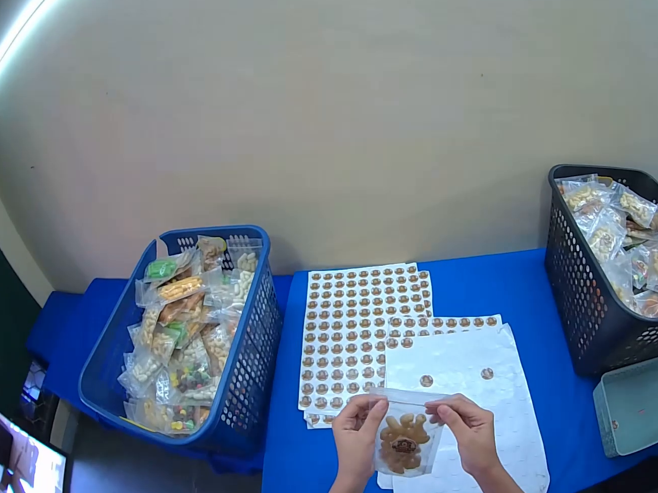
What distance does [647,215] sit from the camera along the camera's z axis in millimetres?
498

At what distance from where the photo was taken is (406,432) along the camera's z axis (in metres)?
0.332

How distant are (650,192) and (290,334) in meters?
1.222

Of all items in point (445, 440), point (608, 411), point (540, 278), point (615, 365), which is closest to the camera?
point (445, 440)

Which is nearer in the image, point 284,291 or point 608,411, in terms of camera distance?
point 608,411

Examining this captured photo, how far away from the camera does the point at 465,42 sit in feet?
1.900

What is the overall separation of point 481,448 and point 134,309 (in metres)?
0.835

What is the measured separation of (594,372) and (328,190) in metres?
0.888

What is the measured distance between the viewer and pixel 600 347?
458mm

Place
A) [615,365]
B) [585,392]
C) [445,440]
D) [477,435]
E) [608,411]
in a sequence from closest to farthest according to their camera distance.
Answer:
[477,435] < [445,440] < [608,411] < [615,365] < [585,392]

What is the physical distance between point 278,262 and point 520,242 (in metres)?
0.830

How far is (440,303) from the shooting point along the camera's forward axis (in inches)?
33.75

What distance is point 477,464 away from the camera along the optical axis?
260 millimetres

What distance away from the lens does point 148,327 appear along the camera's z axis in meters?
0.677

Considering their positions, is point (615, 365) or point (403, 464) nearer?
point (403, 464)

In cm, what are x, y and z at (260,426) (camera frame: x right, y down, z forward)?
(-18.4, 42.7, 64.2)

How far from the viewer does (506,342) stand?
700 mm

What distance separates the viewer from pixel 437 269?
96.3 centimetres

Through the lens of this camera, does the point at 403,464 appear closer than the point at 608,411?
Yes

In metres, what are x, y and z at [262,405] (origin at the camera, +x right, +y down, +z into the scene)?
(-0.173, 0.377, 0.666)

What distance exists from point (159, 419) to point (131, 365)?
0.606 feet

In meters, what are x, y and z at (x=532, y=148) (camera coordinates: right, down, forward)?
(0.550, -0.273, 0.688)

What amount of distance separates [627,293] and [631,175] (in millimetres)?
515
